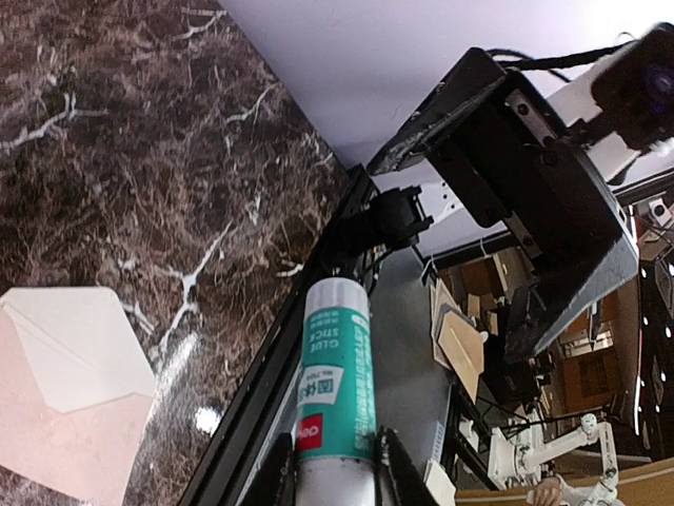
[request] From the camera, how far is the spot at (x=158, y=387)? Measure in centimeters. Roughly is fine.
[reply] About 29 centimeters.
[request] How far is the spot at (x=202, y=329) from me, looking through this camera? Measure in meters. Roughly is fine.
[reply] 0.35 meters, roughly.
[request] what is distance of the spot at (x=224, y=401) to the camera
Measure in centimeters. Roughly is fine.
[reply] The depth is 34 centimeters.
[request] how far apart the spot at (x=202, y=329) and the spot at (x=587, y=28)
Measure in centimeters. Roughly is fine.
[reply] Straight line: 74 centimeters.
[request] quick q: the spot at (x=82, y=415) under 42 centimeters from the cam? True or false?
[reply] true
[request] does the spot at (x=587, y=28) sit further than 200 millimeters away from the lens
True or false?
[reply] true
